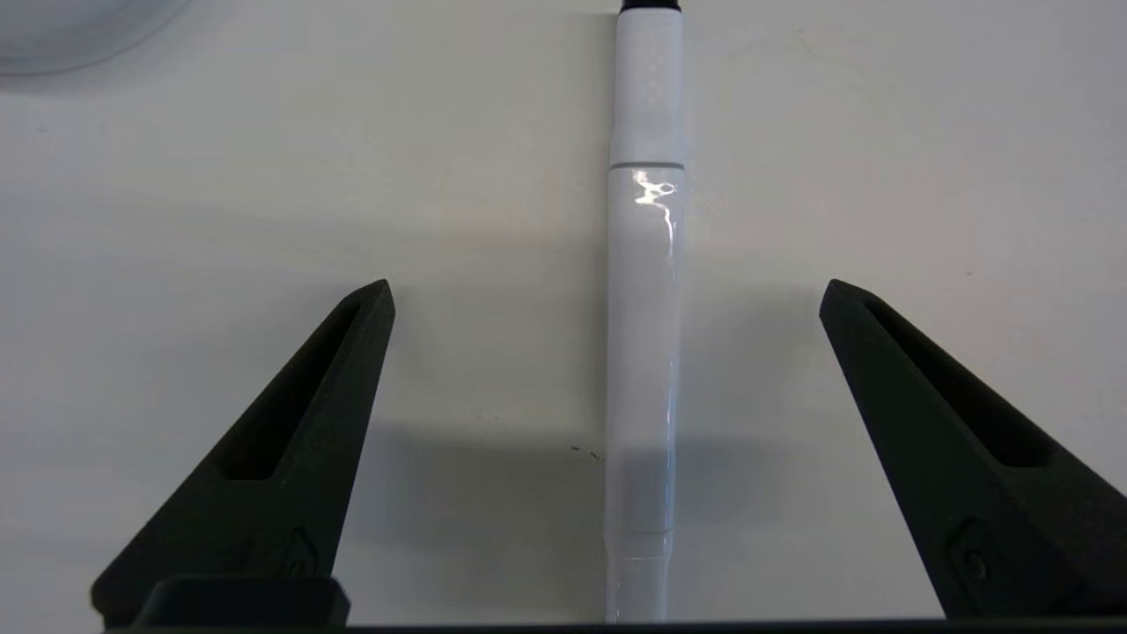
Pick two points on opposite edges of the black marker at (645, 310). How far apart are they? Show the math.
Physical size ≈ 1.7 cm
Edges: (607, 310), (681, 311)
Apparent size = √((681 - 607)² + (311 - 310)²) = 74 px
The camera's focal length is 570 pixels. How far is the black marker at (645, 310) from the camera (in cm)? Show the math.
Distance = focal length × physical size / apparent size = 570 × 1.7 / 74 = 13.1 cm
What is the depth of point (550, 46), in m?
0.131
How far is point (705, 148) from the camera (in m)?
0.135
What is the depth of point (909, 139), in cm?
13.7
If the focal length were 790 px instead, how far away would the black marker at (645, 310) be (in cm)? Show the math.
Distance = focal length × physical size / apparent size = 790 × 1.7 / 74 = 18.1 cm
